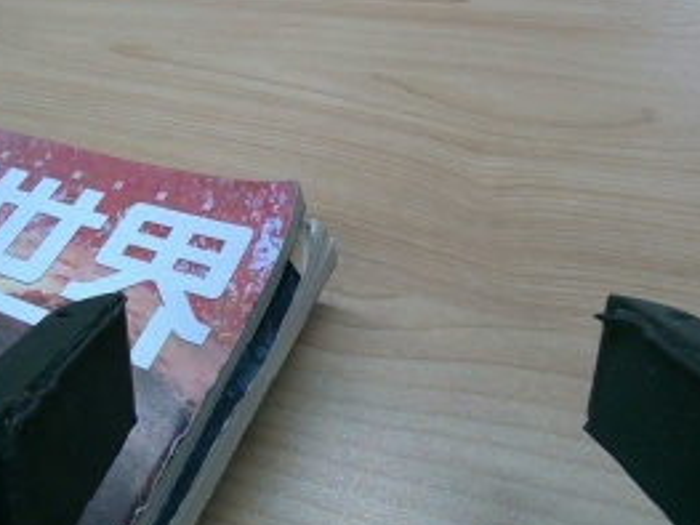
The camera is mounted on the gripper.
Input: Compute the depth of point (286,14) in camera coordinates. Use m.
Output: 0.255 m
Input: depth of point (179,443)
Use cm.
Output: 11.0 cm
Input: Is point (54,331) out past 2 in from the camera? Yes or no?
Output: yes
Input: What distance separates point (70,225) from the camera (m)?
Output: 0.146 m
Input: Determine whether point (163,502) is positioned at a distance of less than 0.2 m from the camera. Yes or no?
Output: yes
